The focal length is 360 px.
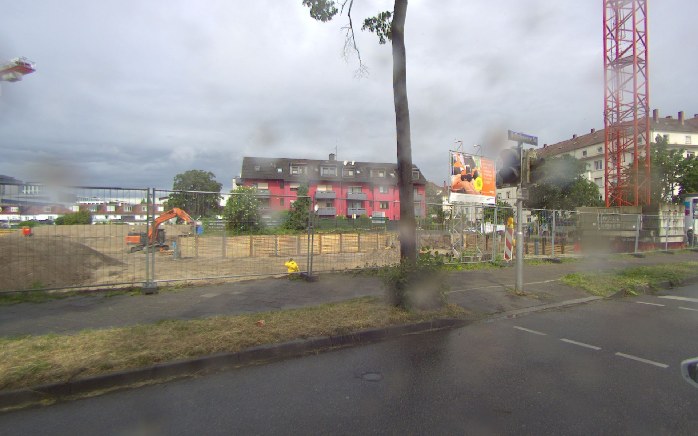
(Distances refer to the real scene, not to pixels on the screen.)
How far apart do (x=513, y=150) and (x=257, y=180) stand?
2245 inches

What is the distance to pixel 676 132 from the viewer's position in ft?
189

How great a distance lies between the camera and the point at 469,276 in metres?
9.30

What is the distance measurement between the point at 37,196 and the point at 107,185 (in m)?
1.03

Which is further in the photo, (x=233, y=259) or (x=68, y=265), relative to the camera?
(x=233, y=259)

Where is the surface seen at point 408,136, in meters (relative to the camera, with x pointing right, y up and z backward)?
(1.00, 1.43, -6.37)

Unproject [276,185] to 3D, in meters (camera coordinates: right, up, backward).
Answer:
(-12.95, 5.81, -61.61)

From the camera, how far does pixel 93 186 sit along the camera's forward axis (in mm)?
6489

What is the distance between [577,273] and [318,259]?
28190 mm

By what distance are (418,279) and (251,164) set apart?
2379 inches

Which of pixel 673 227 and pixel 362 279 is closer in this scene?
pixel 362 279

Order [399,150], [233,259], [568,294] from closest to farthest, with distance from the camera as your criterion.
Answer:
[399,150] < [568,294] < [233,259]

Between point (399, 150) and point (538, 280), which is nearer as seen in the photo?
point (399, 150)

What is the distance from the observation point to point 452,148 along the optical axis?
14.7 metres

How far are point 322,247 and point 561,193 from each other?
98.8ft

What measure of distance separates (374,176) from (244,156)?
23890mm

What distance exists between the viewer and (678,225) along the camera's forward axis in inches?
989

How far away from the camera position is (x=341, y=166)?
65.5 m

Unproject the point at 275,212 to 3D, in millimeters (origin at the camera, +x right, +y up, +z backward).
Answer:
(-10696, 1187, -50537)

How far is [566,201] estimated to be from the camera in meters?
42.3

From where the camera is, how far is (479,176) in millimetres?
15697

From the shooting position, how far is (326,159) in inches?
2695

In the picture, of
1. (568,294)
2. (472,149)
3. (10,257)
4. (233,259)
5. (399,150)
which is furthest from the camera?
(233,259)
